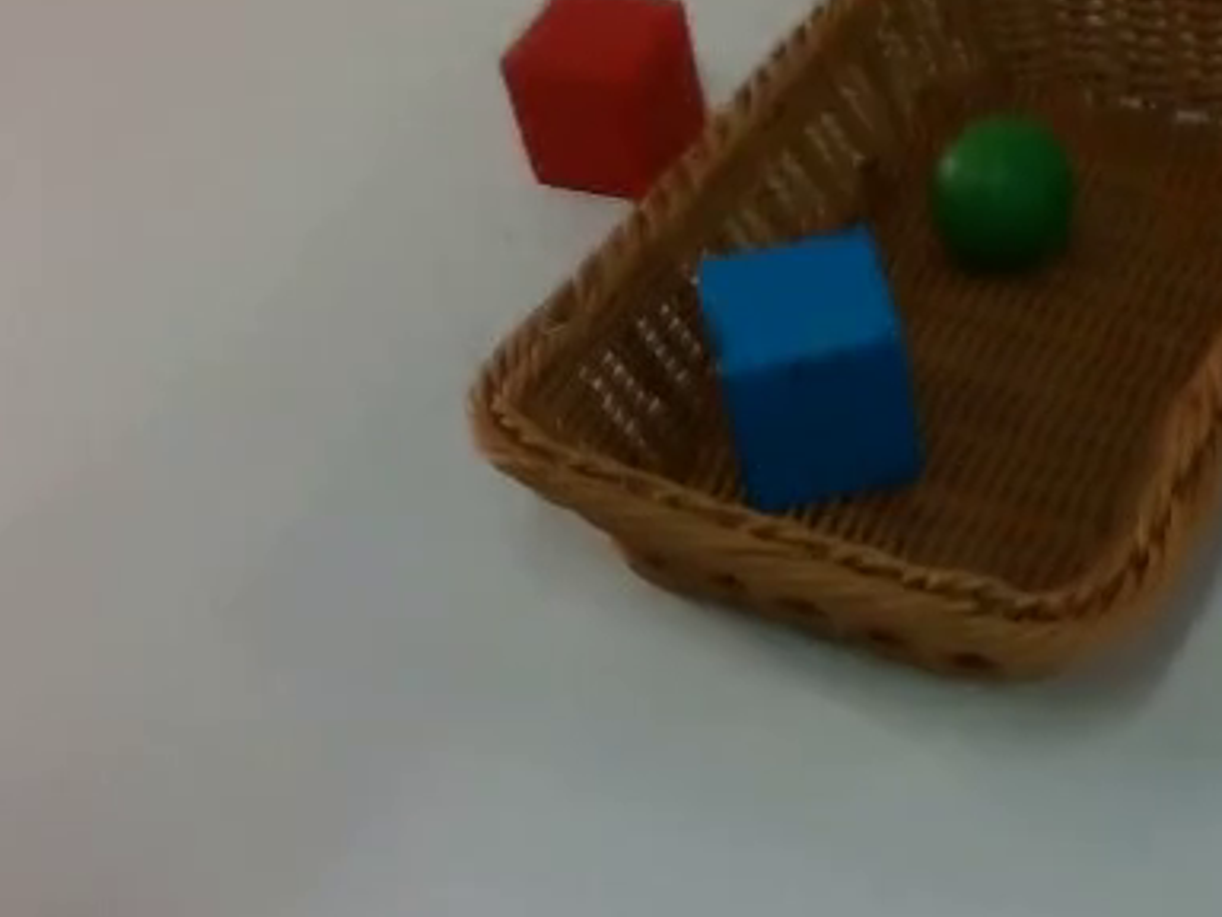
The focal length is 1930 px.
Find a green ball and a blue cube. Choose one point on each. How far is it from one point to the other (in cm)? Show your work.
Green ball: at (1000, 202), depth ≈ 57.4 cm
Blue cube: at (803, 316), depth ≈ 50.7 cm
Difference across the image ≈ 7.3 cm
Depth difference = 57.4 - 50.7 = 6.7 cm
Straight-line distance = √(difference across the image² + depth difference²) = √(7.3² + 6.7²) = 9.9 cm
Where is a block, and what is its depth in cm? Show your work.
Position in the image: (606, 78)
Edge pixels: (510, 90), (701, 90)
Size in pixels = 701 - 510 = 191 px
True size ≈ 6.5 cm
Depth = focal length × true size / size in pixels = 1930 × 6.5 / 191 = 65.7 cm
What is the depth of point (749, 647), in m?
0.527
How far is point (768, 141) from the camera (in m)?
0.585
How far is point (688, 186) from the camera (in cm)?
56.1
